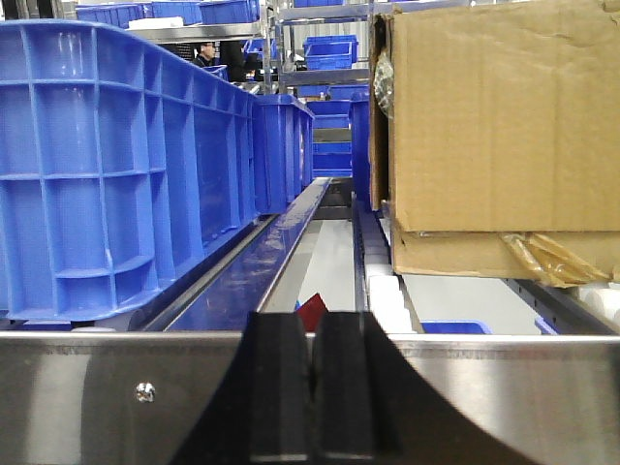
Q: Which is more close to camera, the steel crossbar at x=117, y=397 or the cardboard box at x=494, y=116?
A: the steel crossbar
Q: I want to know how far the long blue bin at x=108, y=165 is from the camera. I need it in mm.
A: 273 millimetres
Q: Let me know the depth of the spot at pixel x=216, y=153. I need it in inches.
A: 18.6 inches
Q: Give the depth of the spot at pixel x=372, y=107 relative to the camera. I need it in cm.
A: 36.9 centimetres
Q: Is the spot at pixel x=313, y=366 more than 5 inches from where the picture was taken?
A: no
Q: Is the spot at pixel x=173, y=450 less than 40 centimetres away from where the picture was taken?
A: yes
